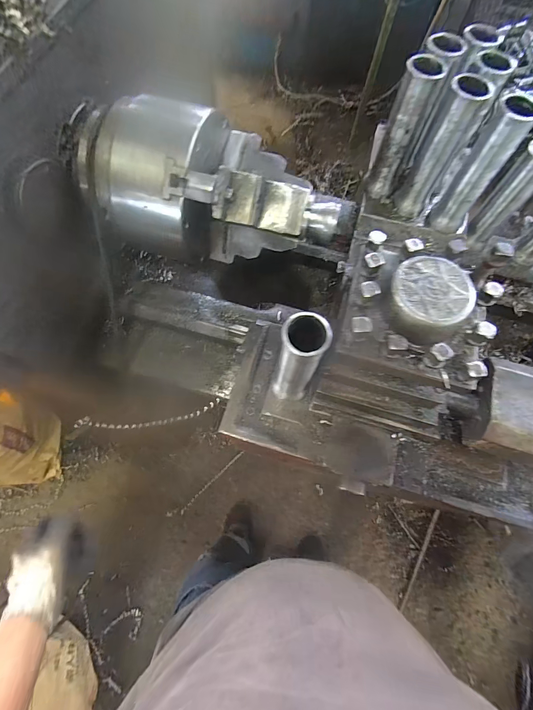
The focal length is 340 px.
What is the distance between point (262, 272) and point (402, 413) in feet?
1.435

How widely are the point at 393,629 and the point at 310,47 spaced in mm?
2563

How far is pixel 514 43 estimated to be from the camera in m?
1.520

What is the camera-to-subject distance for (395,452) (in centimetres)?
48.8

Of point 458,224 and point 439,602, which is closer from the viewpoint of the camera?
point 458,224

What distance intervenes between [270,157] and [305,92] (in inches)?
75.03

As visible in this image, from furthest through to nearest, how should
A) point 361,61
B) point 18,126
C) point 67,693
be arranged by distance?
point 361,61, point 67,693, point 18,126

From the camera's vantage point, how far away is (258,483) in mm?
1298

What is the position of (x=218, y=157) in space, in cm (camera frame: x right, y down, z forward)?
(-6.9, -28.5, 48.9)

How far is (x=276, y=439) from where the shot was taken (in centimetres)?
51.1

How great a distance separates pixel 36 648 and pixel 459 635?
1.336 meters

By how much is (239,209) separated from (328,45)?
85.04 inches

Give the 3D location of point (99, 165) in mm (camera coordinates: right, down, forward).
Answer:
(-207, -234, 421)

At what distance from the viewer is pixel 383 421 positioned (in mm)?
486

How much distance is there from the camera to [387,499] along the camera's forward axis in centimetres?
127.8

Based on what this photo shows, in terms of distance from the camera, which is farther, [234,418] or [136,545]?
[136,545]

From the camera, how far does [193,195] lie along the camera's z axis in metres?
0.410

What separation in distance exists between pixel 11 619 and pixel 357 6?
264.5 centimetres

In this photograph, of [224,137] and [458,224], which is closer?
[224,137]

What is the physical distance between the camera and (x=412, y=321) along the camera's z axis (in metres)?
0.345

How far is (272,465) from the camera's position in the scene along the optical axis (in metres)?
1.305

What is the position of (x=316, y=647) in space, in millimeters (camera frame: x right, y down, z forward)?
(39, 227, 263)

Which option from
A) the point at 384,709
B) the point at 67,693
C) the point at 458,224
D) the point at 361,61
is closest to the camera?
the point at 384,709
